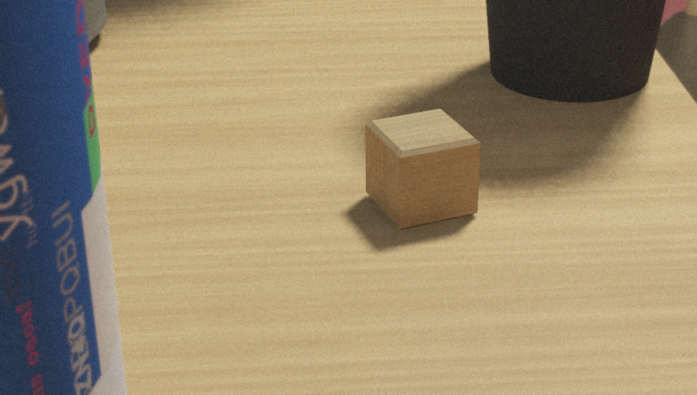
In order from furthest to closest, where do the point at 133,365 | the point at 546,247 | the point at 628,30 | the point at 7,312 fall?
the point at 628,30, the point at 546,247, the point at 133,365, the point at 7,312

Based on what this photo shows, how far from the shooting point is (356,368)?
267 mm

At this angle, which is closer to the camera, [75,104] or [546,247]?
[75,104]

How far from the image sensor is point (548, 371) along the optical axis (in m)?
0.266

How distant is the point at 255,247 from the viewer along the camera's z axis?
12.32 inches

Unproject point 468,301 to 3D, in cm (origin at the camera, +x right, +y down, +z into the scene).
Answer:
(2.7, 2.4, 29.0)

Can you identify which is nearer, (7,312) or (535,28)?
(7,312)

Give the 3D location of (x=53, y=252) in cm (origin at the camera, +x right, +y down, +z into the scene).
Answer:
(-4.1, 0.8, 17.8)

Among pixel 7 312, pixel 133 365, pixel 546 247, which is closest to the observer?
pixel 7 312

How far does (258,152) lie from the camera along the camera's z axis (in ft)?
1.183

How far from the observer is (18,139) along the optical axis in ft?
0.544

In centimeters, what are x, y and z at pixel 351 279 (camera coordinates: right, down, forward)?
(0.1, 1.9, 29.9)

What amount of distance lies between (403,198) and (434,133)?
0.73 inches

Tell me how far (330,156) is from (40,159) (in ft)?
0.624

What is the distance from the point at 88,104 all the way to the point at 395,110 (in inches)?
8.12

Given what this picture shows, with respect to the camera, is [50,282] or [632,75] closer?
[50,282]

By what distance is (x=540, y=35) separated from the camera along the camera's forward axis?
381mm

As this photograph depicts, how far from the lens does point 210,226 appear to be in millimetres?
322

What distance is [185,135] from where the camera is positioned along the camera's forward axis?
371mm

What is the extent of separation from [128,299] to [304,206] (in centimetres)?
5.9

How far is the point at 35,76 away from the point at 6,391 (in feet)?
0.144

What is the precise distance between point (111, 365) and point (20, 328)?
0.030 meters

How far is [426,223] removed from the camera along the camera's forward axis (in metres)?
0.321
